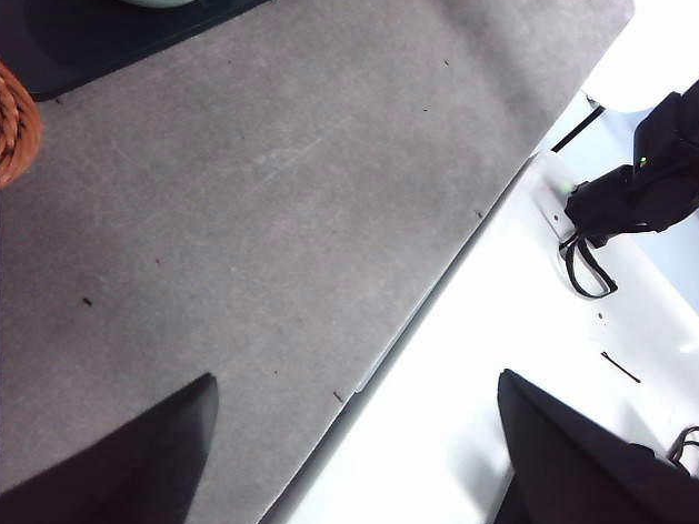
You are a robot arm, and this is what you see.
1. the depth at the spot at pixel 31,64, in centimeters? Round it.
around 29 cm
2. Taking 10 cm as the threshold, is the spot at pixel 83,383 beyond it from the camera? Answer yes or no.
yes
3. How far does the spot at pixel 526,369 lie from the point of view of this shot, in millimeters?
around 423 mm
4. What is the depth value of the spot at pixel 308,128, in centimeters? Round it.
around 39 cm
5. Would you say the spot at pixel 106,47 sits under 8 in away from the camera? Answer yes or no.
no
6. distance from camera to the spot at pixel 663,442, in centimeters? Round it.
around 49 cm
